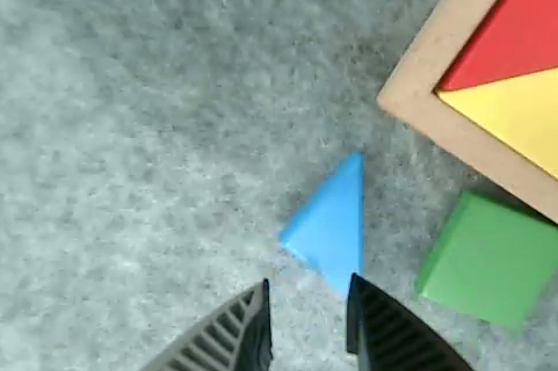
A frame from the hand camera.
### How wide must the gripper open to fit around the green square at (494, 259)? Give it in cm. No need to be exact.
4cm.

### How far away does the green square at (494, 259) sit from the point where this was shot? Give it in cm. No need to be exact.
16cm.

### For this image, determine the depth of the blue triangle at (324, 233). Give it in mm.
152mm.

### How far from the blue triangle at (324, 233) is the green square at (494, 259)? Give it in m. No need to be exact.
0.05m.

